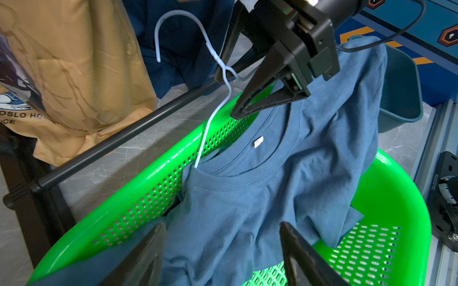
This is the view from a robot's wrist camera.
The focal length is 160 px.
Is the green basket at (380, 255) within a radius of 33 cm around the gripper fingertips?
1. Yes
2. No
1.
